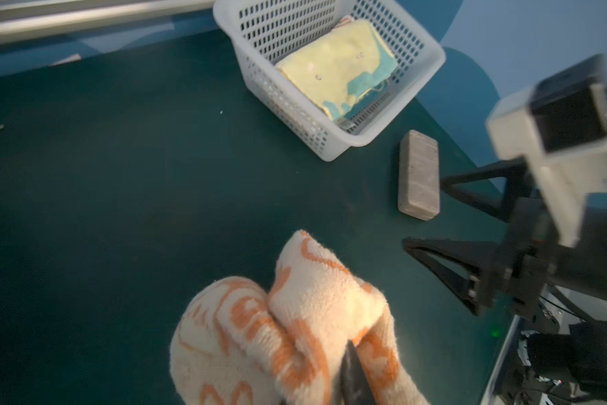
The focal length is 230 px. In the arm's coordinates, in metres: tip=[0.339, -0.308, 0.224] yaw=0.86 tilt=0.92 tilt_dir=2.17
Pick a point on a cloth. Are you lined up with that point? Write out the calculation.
Cloth: pixel (342, 64)
Spot straight below the gripper: (323, 351)
Gap right in the image: about 0.084 m
Gap up in the image: about 0.397 m
Image right, in the arm's axes = (cos(yaw), sin(yaw)) = (cos(0.86), sin(0.86)) = (0.652, 0.758)
Image up, in the arm's axes = (-sin(yaw), cos(yaw)) = (-0.758, 0.652)
Move = gap right * image right + gap up * image up = 0.084 * (0.652, 0.758) + 0.397 * (-0.758, 0.652) = (-0.246, 0.323) m
Target = tip + move = (0.339, -0.308) + (-0.246, 0.323) = (0.093, 0.015) m
Length of the move = sqrt((-0.246)^2 + 0.323^2) = 0.406 m
Lined up (within 0.02 m)? 0.406 >= 0.02, so no
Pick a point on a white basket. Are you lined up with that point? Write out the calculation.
White basket: pixel (269, 23)
Spot straight below the gripper: (323, 351)
Gap right in the image: about -0.043 m
Gap up in the image: about 0.409 m
Image right, in the arm's axes = (cos(yaw), sin(yaw)) = (cos(0.86), sin(0.86)) = (0.652, 0.758)
Image up, in the arm's axes = (-sin(yaw), cos(yaw)) = (-0.758, 0.652)
Move = gap right * image right + gap up * image up = -0.043 * (0.652, 0.758) + 0.409 * (-0.758, 0.652) = (-0.338, 0.234) m
Target = tip + move = (0.339, -0.308) + (-0.338, 0.234) = (0.001, -0.074) m
Length of the move = sqrt((-0.338)^2 + 0.234^2) = 0.411 m
Lined up (within 0.02 m)? 0.411 >= 0.02, so no
